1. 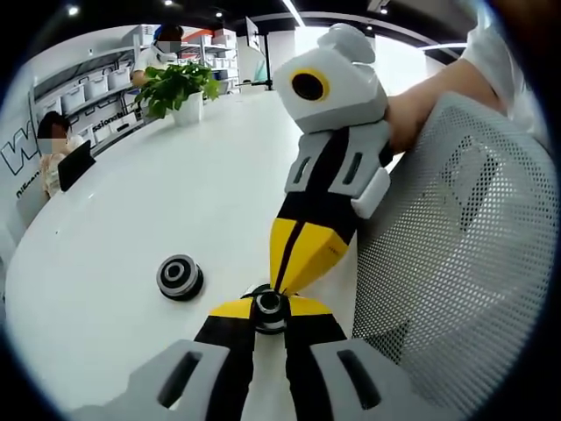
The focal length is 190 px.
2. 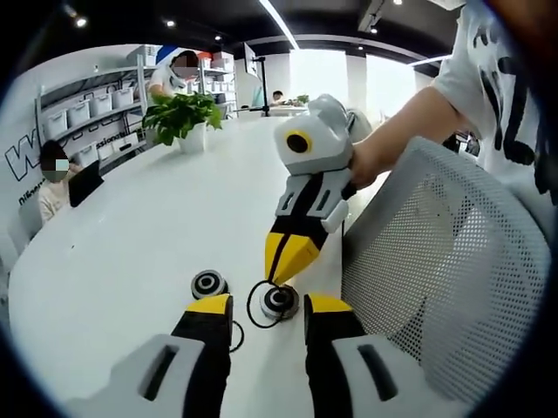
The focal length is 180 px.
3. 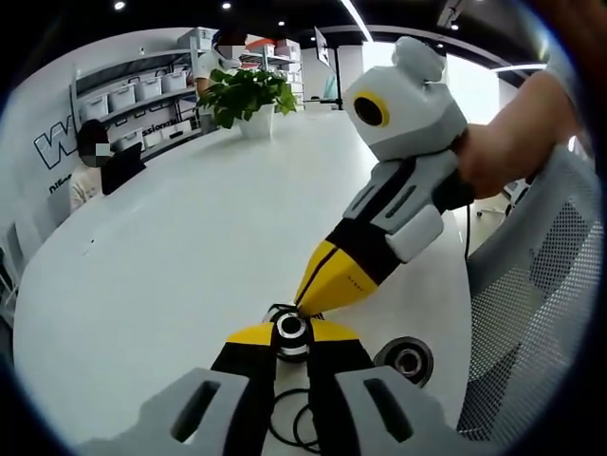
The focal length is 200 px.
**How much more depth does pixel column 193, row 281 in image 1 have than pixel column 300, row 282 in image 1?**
3.2 cm

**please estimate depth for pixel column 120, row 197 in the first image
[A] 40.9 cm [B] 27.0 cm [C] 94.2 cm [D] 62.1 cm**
B

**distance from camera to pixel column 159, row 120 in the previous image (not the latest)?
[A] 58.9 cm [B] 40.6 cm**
A

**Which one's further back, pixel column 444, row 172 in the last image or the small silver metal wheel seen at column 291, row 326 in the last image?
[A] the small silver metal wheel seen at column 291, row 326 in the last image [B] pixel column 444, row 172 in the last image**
A

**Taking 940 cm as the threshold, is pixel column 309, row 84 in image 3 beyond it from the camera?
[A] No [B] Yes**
A

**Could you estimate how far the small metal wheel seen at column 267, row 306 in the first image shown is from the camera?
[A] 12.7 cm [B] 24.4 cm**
A

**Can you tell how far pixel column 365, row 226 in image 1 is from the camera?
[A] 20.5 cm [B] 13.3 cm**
A

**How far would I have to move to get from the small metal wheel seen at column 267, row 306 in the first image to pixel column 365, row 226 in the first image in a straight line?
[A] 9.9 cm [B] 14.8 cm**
B

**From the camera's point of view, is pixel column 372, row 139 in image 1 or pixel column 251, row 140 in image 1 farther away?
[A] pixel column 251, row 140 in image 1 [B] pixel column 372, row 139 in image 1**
A

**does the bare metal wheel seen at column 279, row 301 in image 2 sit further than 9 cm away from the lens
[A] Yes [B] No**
A

